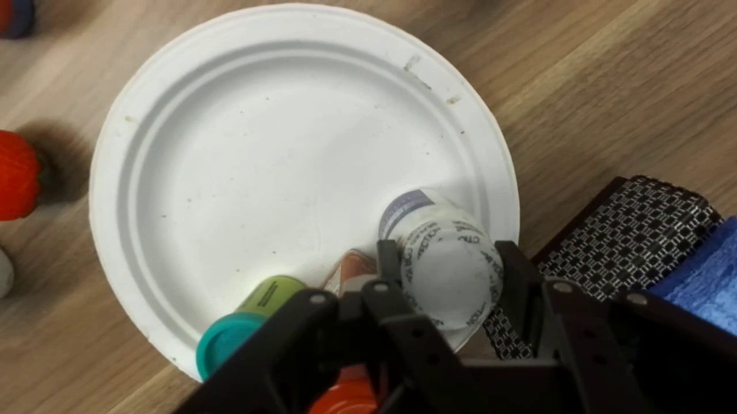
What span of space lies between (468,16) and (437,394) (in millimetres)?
187

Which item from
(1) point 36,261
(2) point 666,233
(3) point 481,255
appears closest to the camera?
(3) point 481,255

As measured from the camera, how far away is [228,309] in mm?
250

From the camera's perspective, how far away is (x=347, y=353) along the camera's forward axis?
0.118 metres

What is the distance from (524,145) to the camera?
0.748 feet

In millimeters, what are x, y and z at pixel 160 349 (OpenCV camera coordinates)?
(-119, 79, 240)

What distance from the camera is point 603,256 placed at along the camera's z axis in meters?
0.198

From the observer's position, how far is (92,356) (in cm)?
25.8

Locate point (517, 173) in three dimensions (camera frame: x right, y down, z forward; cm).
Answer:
(8.1, -2.0, 23.3)

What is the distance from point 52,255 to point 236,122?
0.132 meters

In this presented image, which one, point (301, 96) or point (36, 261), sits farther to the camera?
point (36, 261)

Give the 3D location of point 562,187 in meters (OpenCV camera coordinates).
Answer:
(0.107, -0.012, 0.236)

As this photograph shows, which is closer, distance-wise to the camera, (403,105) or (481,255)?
(481,255)

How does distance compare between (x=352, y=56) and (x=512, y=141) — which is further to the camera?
(x=512, y=141)

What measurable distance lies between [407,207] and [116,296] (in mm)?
166

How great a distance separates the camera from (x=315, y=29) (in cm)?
18.8

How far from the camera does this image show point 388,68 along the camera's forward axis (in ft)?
0.647

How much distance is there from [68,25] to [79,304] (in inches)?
6.00

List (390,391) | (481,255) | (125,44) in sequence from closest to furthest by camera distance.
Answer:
(390,391), (481,255), (125,44)

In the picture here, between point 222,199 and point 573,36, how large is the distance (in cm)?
20.0

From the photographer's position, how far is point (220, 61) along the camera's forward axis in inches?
7.55

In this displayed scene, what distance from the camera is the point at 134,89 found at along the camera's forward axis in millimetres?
192

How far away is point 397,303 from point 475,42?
0.151 metres
